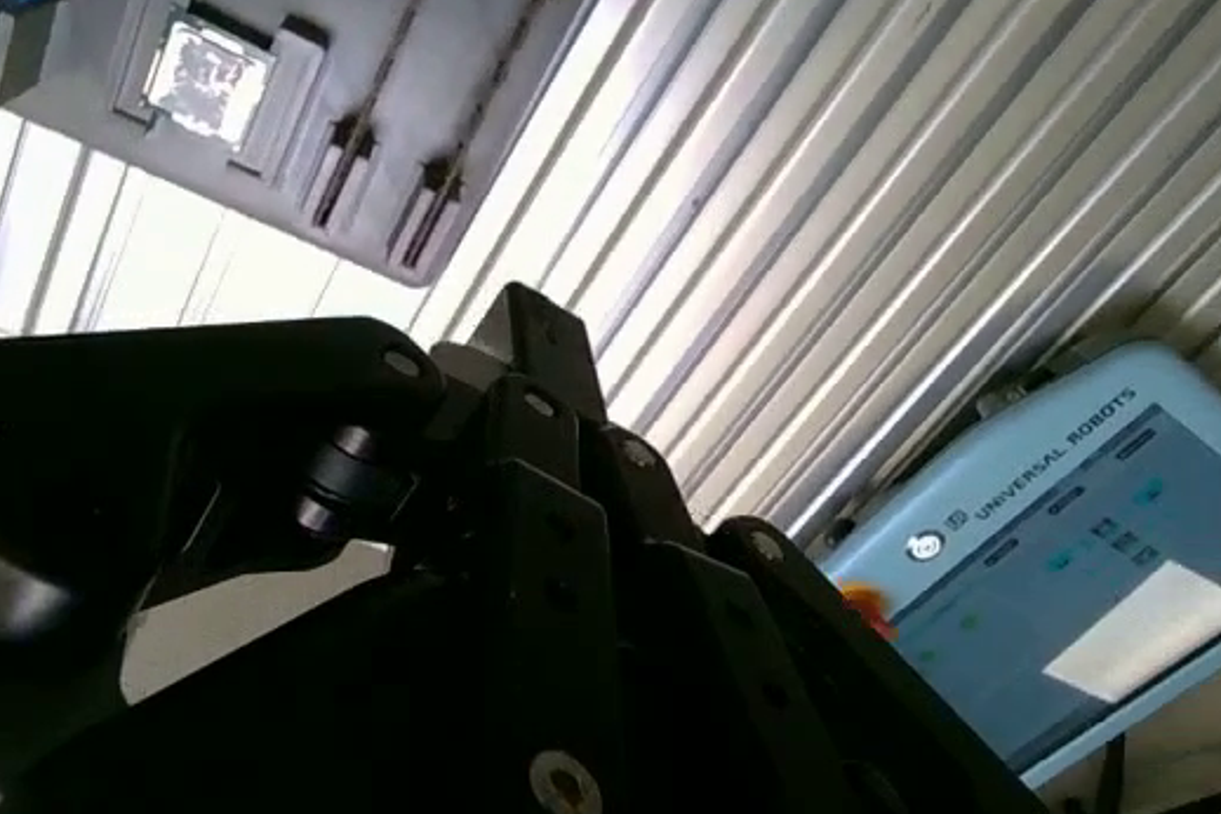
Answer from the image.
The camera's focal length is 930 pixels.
how wide would u say the square silver processor seen at <210, 76> is
Use m. Leave out the unit.
Answer:
0.036
Say the depth of the square silver processor seen at <210, 76>. Use m. Leave out the unit.
Answer:
0.318
